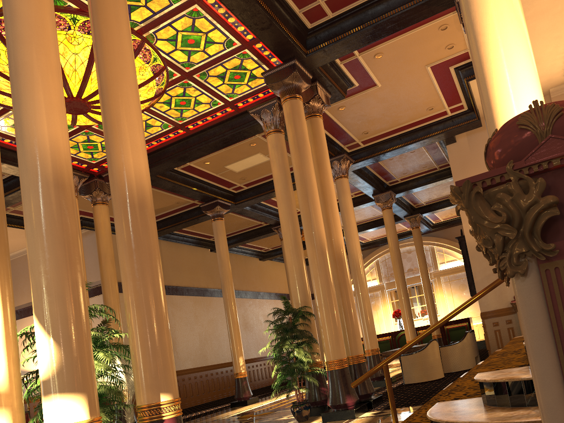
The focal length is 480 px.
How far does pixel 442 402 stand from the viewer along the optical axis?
283 centimetres

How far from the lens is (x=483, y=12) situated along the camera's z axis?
3115mm

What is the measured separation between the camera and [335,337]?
7319 millimetres

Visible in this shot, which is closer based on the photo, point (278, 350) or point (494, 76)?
point (494, 76)

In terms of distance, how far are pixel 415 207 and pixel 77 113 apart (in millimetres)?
14297

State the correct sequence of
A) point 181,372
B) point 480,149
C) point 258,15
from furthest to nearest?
point 181,372 → point 480,149 → point 258,15

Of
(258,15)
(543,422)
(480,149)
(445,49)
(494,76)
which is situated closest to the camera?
(543,422)

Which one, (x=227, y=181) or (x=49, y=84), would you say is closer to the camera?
(x=49, y=84)

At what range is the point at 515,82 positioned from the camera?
2.93 m

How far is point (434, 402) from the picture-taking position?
12.6ft

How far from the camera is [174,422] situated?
12.6ft

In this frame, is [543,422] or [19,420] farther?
[19,420]

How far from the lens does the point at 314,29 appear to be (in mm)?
8294

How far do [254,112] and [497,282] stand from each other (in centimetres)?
630

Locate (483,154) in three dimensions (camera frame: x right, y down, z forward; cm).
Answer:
(520, -148, 1253)

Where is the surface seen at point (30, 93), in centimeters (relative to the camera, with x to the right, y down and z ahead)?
(-182, -83, 384)

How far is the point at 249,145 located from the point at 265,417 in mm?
6319

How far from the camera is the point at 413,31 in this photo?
28.6 ft

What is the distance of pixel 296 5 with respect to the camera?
25.6 feet

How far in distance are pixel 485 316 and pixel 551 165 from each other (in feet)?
38.8

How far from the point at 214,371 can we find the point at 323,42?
13.3m

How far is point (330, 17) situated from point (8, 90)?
4.99 m

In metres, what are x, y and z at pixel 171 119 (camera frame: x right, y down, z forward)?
(-2.21, -1.79, 10.29)
